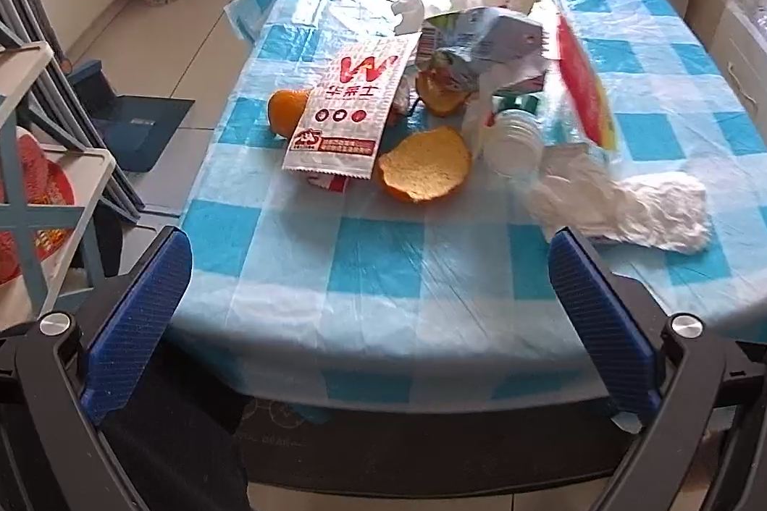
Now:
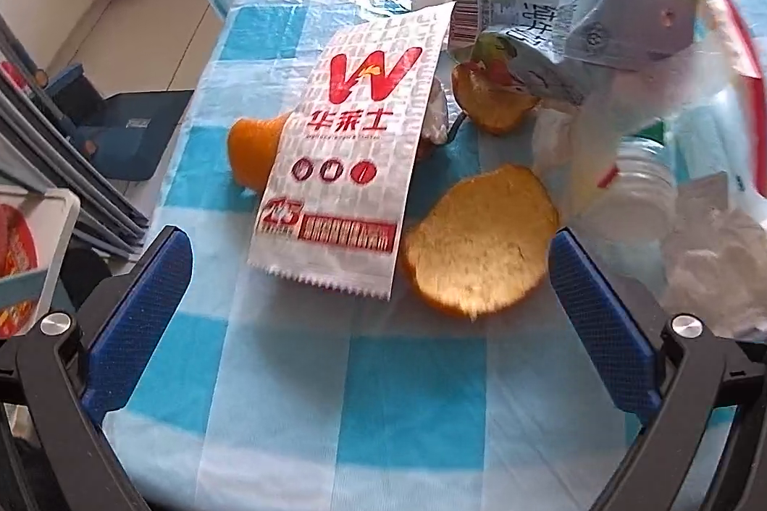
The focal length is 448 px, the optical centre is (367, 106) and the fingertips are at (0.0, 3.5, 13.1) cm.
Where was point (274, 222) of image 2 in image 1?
[302, 143]
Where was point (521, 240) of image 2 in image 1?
[448, 169]
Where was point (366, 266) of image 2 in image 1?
[356, 163]
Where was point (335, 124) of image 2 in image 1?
[343, 92]
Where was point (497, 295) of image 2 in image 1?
[432, 194]
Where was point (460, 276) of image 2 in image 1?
[410, 181]
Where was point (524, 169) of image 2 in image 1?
[453, 130]
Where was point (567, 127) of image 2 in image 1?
[479, 106]
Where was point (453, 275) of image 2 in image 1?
[405, 179]
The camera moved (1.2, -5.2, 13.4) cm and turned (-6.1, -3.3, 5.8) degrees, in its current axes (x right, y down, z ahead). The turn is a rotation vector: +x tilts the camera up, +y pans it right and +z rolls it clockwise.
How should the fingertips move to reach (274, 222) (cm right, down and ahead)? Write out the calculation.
In image 1: (302, 143)
Lens distortion: small
With the camera's turn undone = (302, 143) rotated by (6.1, 3.3, -5.8) degrees = (330, 100)
Parallax in y = 100 - 222 = -122 px
Pixels from centre = 100 - 106 = -6 px
Depth = (focal length × move down - pixels from centre × move ahead) / parallax = (448 × (-5.2) - (-6) × 13.4) / (-122) = (-2329.6 - (-80.4)) / (-122) = -2249.2 / (-122) = 18.4 cm
Right of the camera ≈ -4.0 cm
Down from the camera ≈ 5.0 cm
Offset = (right, down, depth) - fingertips = (-4.0, 5.0, 18.4) - (0.0, 3.5, 13.1) = (-4.0, 1.5, 5.3) cm
Would the fingertips close on that exact spot? no
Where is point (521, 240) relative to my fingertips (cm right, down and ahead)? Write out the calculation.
In image 1: (448, 169)
Lens distortion: too large to triangulate
Depth ≈ 16.8 cm
Right of the camera ≈ 6.2 cm
Down from the camera ≈ 5.4 cm
Offset = (right, down, depth) - fingertips = (6.2, 5.4, 16.8) - (0.0, 3.5, 13.1) = (6.2, 1.9, 3.7) cm
Would the fingertips close on that exact spot? no
